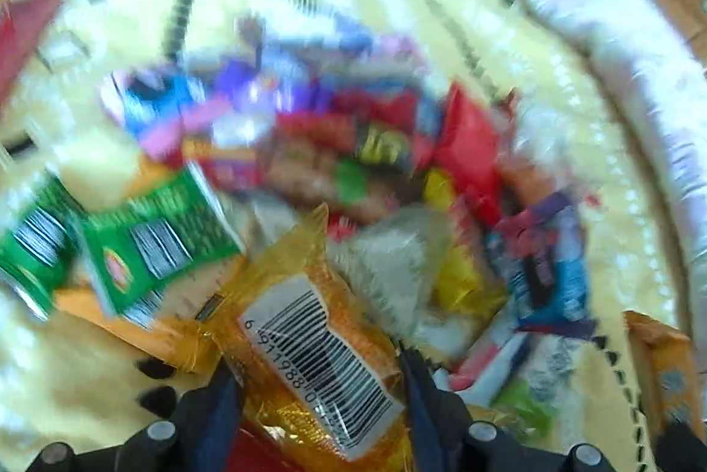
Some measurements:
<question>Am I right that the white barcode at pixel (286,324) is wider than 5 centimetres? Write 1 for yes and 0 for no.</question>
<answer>0</answer>
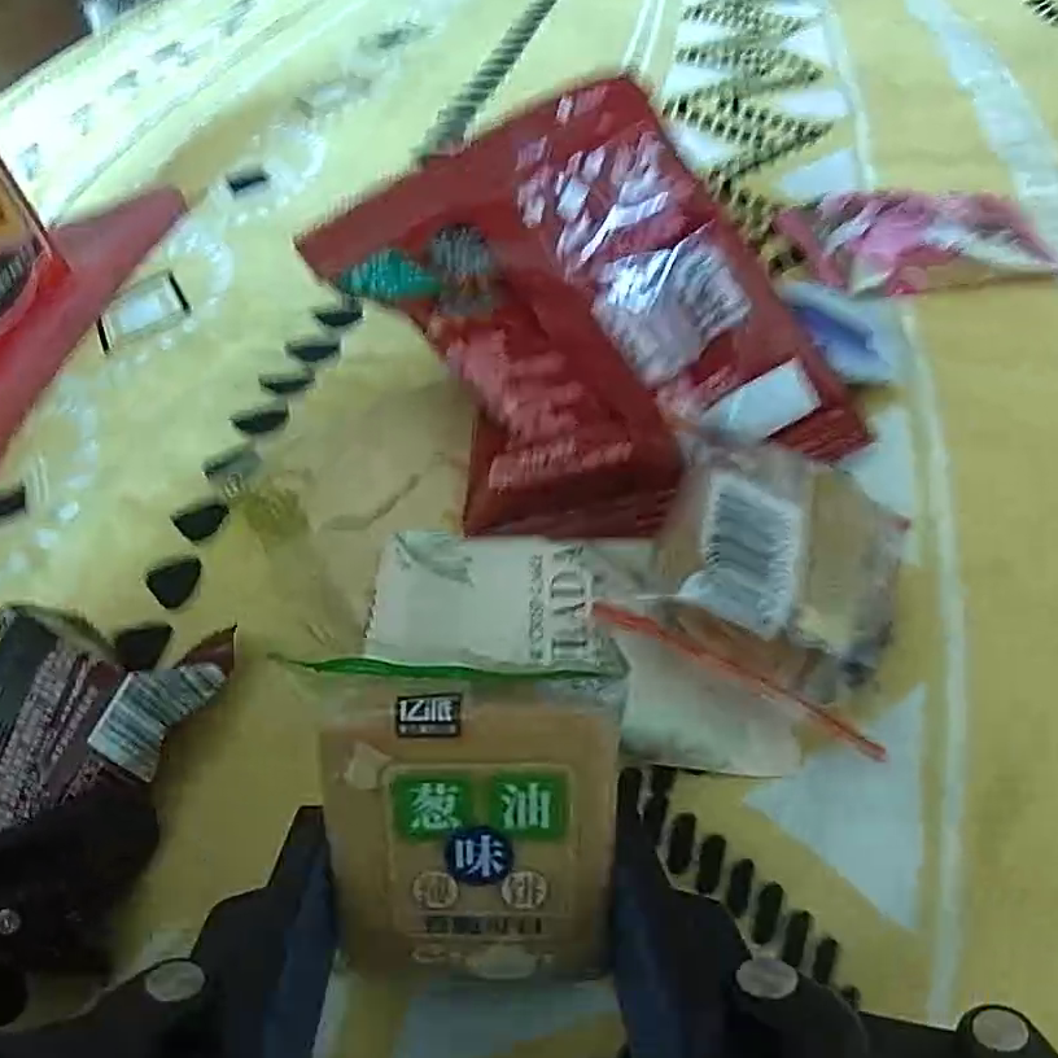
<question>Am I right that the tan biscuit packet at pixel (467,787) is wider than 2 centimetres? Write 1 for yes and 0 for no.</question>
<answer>1</answer>
